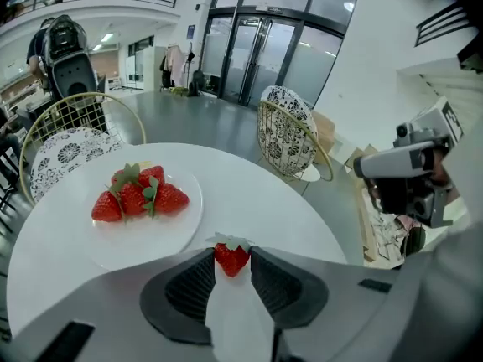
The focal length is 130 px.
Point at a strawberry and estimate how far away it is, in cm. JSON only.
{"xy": [170, 200], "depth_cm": 12.0}
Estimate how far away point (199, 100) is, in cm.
281.6
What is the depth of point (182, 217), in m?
0.128
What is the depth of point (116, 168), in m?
0.154
